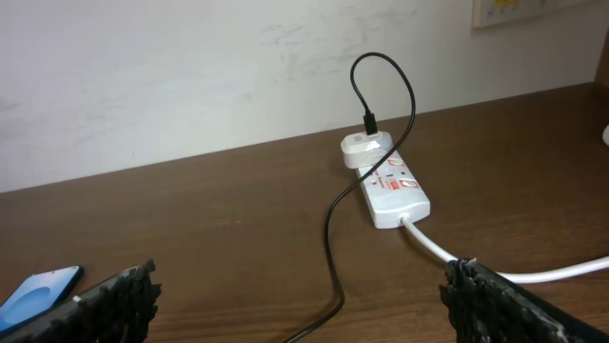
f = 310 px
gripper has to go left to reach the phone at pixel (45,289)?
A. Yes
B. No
A. Yes
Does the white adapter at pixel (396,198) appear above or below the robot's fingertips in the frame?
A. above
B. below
A. above
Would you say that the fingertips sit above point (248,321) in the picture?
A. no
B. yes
B. yes
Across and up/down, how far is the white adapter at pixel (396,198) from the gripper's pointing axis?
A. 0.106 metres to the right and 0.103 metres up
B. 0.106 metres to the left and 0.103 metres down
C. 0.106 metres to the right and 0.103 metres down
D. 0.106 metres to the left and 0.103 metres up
C. 0.106 metres to the right and 0.103 metres down
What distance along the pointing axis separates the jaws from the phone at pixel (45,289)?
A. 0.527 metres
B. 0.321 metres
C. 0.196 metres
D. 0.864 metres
C. 0.196 metres
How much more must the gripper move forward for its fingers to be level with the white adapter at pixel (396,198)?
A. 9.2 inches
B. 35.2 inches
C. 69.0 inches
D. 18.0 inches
A. 9.2 inches
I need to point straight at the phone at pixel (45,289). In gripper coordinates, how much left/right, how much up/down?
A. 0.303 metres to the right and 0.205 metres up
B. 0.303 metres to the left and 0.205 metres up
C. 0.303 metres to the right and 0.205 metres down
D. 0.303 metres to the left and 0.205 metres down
D. 0.303 metres to the left and 0.205 metres down
